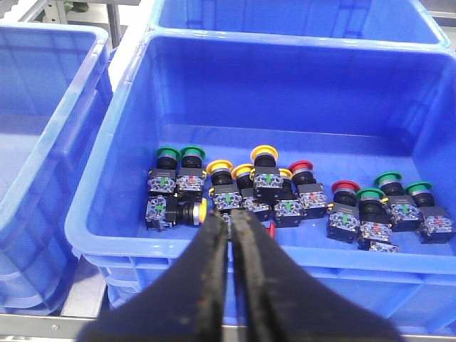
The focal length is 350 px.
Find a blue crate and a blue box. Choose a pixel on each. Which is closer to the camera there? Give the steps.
Blue crate: at (55, 87), depth ≈ 51.9 cm
Blue box: at (392, 21), depth ≈ 63.8 cm
Depths: 51.9 < 63.8
Closer to the camera: blue crate
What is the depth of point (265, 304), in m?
0.062
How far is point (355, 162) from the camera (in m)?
0.541
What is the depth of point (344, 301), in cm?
6.5
